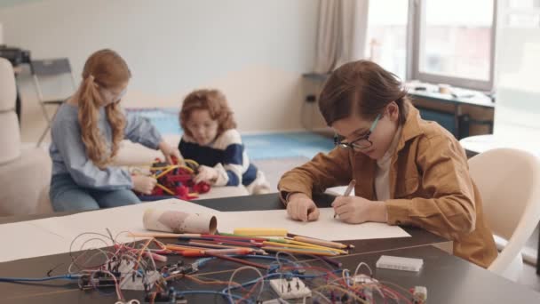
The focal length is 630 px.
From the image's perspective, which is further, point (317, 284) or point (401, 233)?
point (401, 233)

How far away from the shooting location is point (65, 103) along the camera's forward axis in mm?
2609

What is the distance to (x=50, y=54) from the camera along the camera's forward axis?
5.46 m

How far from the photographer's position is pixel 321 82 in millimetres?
6531

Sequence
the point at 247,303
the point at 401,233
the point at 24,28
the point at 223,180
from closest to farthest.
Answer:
the point at 247,303
the point at 401,233
the point at 223,180
the point at 24,28

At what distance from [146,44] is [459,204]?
4.82 m

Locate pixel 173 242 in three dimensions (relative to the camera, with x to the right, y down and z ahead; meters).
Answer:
(-0.21, 0.19, 1.36)

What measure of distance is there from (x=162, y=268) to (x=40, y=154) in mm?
2471

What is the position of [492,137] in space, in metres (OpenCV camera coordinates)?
(1.14, -0.07, 3.23)

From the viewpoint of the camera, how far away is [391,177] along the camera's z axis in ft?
5.34

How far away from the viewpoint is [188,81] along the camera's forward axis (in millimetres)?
6125

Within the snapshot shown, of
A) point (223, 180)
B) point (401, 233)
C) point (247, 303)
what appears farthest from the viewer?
point (223, 180)

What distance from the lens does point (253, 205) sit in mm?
1670

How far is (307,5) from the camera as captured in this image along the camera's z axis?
650 centimetres

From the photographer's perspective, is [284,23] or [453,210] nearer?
[453,210]

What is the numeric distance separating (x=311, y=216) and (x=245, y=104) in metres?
4.95

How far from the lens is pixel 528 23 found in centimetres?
329

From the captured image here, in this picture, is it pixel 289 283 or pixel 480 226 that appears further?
pixel 480 226

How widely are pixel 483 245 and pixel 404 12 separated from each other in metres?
4.53

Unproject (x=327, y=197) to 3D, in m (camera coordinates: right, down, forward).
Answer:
(0.16, 0.13, 1.77)

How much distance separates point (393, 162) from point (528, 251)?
2014 mm

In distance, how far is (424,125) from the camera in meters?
1.59

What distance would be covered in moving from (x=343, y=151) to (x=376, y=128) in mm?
269
